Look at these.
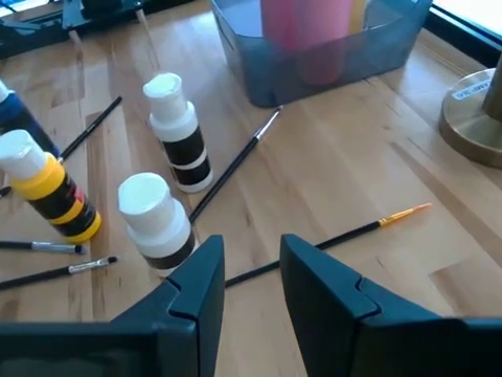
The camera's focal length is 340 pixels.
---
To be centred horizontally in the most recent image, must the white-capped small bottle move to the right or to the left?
right
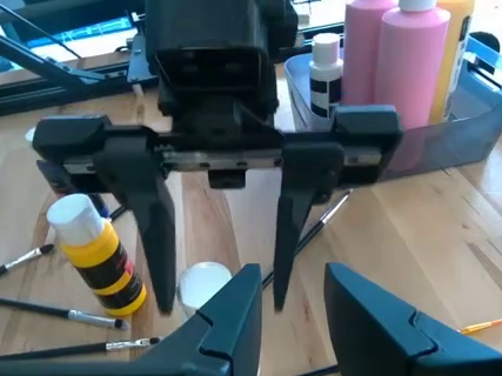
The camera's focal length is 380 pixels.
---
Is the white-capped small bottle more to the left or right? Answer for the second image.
right
